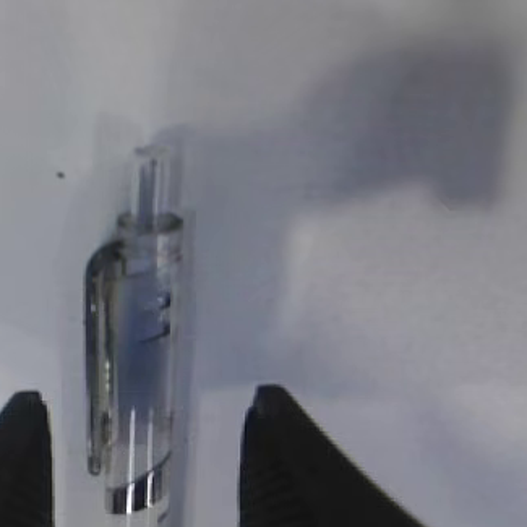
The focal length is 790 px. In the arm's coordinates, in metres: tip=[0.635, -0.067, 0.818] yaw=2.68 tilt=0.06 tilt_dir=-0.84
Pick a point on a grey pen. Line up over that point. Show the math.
Grey pen: pixel (140, 323)
Where the gripper would land: (141, 373)
Error right in the picture: about -0.001 m
Error up in the picture: about 0.008 m
Picture right, in the arm's axes = (cos(yaw), sin(yaw)) = (cos(2.68), sin(2.68)) = (-0.895, 0.445)
Picture up, in the arm's axes = (-sin(yaw), cos(yaw)) = (-0.445, -0.895)
Move = error right * picture right + error up * picture up = -0.001 * (-0.895, 0.445) + 0.008 * (-0.445, -0.895) = (-0.003, -0.008) m
Goal = tip + move = (0.635, -0.067) + (-0.003, -0.008) = (0.632, -0.075) m
Distance to move = sqrt((-0.003)^2 + (-0.008)^2) = 0.009 m
Lined up to begin with (within 0.02 m)? 0.009 < 0.02, so yes
